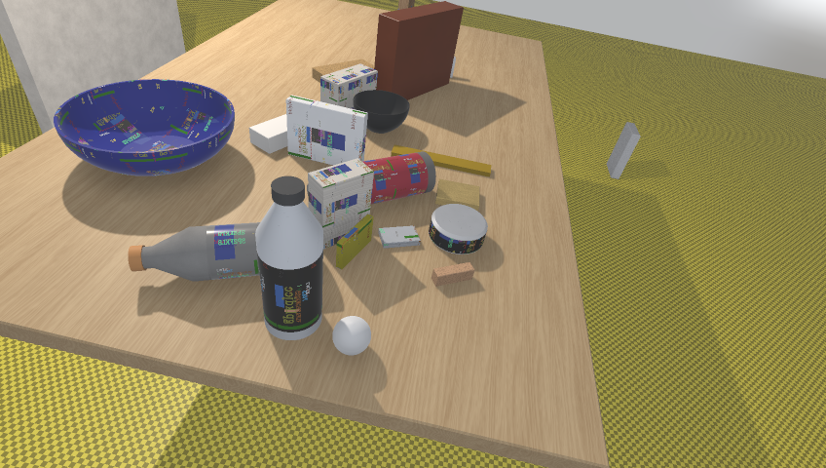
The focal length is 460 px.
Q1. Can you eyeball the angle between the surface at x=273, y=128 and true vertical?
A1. 90 degrees

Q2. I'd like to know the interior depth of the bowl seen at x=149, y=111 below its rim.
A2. 2.9 inches

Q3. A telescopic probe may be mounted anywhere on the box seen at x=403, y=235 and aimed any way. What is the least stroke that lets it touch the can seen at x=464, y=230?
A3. 0.7 inches

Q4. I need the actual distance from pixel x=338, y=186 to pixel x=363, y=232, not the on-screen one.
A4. 3.1 inches

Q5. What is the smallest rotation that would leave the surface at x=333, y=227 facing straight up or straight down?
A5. 90 degrees

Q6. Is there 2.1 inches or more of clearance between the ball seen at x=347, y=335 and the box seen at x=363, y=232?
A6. yes

